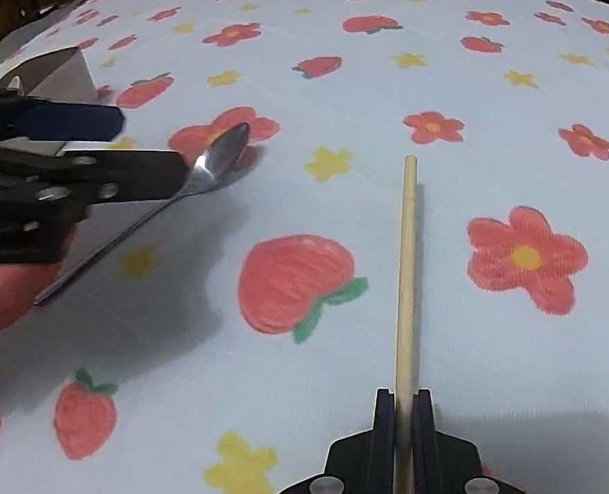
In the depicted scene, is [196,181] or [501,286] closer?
[501,286]

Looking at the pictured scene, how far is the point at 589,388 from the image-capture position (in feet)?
0.40

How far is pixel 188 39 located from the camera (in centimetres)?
38.4

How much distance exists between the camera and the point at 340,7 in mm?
388

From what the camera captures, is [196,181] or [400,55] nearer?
[196,181]

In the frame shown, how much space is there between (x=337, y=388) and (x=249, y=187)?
11.5 cm

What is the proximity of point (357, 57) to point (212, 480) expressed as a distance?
28.8 centimetres

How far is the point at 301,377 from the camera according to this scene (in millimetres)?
146

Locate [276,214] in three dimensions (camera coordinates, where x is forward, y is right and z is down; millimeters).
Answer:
(201, -14, -15)

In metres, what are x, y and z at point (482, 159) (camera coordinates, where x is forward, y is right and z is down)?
(0.208, 0.091, -0.048)

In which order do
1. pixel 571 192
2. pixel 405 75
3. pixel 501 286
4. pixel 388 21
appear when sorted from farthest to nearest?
pixel 388 21 → pixel 405 75 → pixel 571 192 → pixel 501 286

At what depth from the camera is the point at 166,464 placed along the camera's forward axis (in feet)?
0.43

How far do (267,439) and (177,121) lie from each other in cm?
21.8

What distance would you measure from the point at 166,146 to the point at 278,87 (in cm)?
8.5

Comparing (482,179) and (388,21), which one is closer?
(482,179)

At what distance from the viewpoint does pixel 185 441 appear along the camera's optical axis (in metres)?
0.14

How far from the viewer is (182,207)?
0.21 m

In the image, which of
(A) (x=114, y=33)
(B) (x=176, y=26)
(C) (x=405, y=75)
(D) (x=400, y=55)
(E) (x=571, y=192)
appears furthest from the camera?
(A) (x=114, y=33)

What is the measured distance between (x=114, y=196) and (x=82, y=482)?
106 millimetres

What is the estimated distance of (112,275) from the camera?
19.3 cm

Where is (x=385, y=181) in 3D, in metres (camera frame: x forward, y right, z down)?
(0.205, 0.039, -0.032)

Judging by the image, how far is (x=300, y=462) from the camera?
12.7 centimetres

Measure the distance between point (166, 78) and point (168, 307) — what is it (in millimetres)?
233
